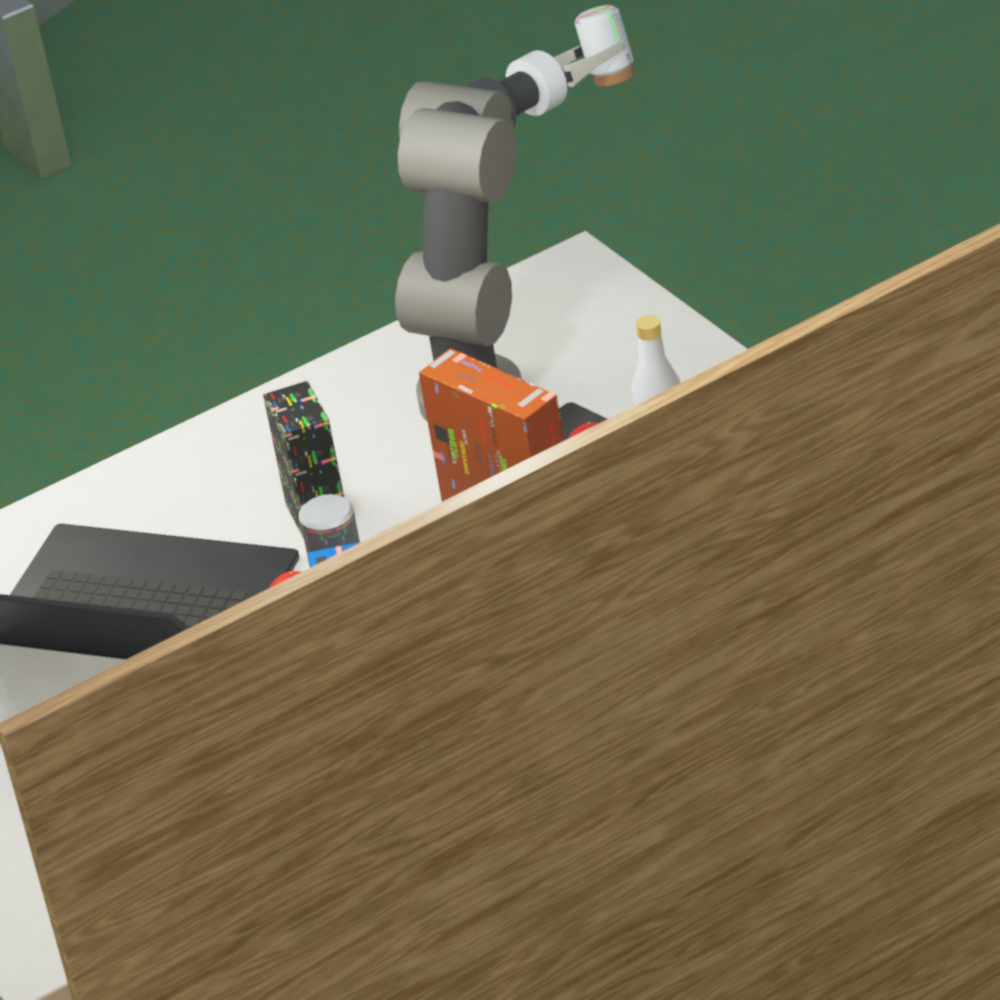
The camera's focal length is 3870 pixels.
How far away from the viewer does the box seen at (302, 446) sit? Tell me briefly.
15.3 feet, roughly.
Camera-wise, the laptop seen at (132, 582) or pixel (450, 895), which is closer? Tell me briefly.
Pixel (450, 895), I think.
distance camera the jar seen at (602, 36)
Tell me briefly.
Estimated at 16.7 feet.
